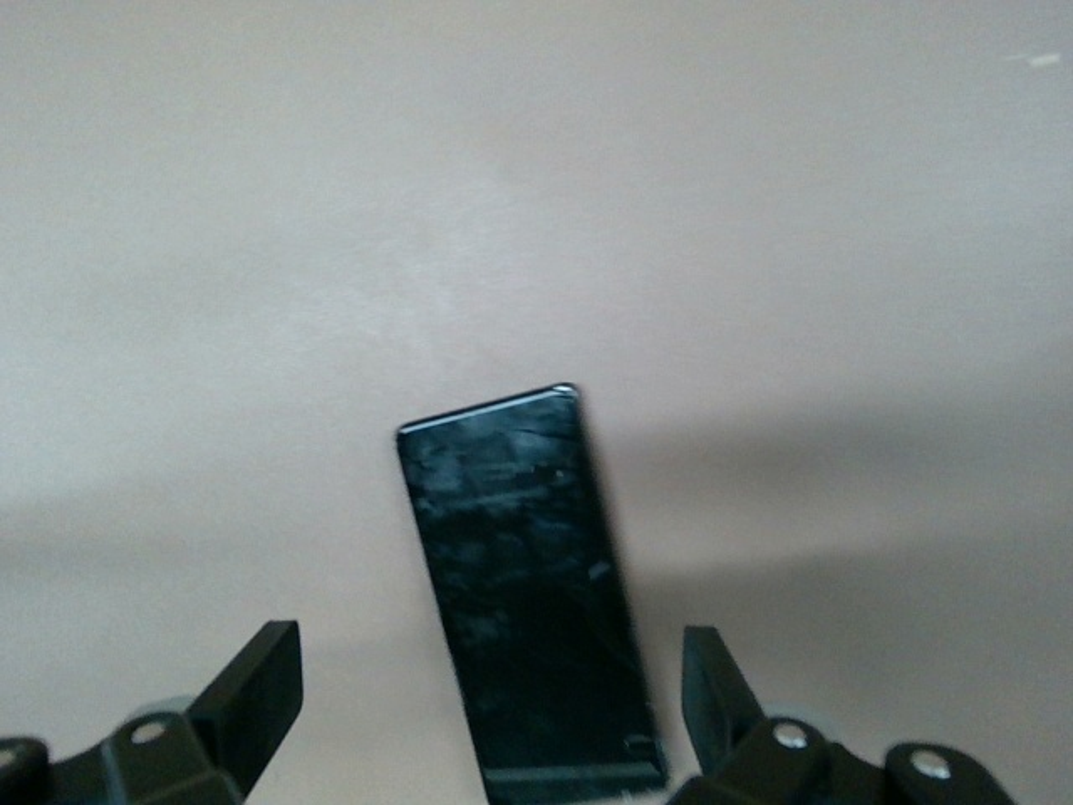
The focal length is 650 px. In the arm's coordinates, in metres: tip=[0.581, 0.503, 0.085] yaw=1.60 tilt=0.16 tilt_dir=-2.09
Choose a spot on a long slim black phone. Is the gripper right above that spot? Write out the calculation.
Long slim black phone: pixel (528, 589)
Going straight down, the gripper lands at: (541, 553)
Error right in the picture ≈ -0.004 m
Error up in the picture ≈ -0.014 m
Picture right, in the arm's axes = (cos(yaw), sin(yaw)) = (cos(1.60), sin(1.60)) = (-0.029, 1.000)
Picture up, in the arm's axes = (-sin(yaw), cos(yaw)) = (-1.000, -0.029)
Move = error right × picture right + error up × picture up = -0.004 × (-0.029, 1.000) + (-0.014) × (-1.000, -0.029) = (0.014, -0.004) m
Target = tip + move = (0.581, 0.503) + (0.014, -0.004) = (0.595, 0.499) m
Distance to move = √(0.014² + (-0.004)²) = 0.015 m
Lined up (within 0.02 m)? 0.015 < 0.02, so yes
